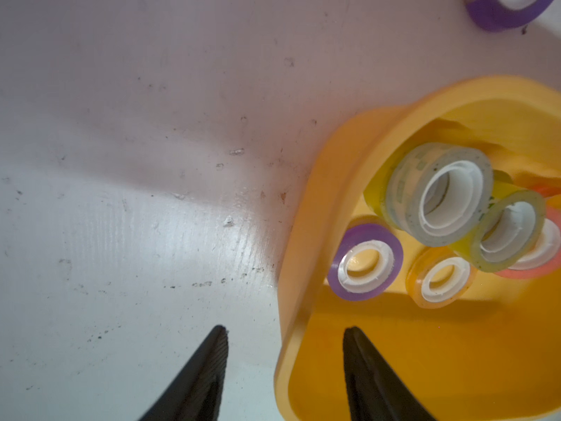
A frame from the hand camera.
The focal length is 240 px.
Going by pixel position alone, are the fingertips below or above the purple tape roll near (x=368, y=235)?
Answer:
below
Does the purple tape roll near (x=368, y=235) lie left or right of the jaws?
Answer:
right
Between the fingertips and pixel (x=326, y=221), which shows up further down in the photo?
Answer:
the fingertips
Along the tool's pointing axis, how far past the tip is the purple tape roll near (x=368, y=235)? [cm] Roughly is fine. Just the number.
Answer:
6
